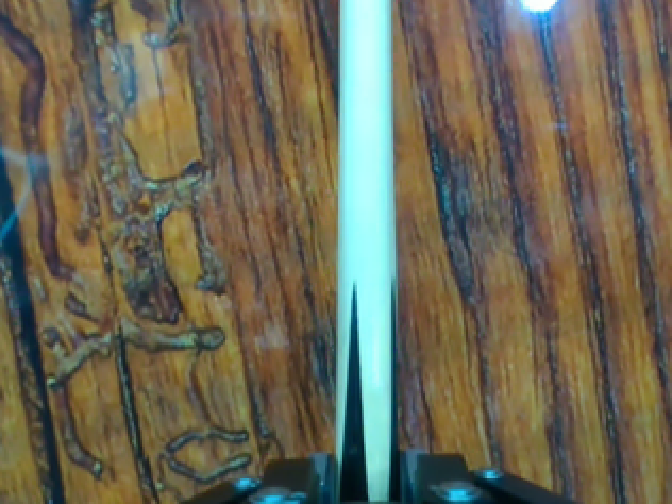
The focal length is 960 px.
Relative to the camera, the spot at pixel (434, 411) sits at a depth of 31.5 cm.
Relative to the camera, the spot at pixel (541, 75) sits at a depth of 29.5 cm.
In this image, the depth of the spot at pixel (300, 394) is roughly 30.7 cm.
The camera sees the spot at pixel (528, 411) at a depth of 32.0 cm.
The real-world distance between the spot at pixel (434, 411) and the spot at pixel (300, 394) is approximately 4.5 cm.
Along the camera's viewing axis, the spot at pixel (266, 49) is 28.2 cm out.
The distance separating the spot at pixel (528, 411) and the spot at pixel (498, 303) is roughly 3.9 cm.
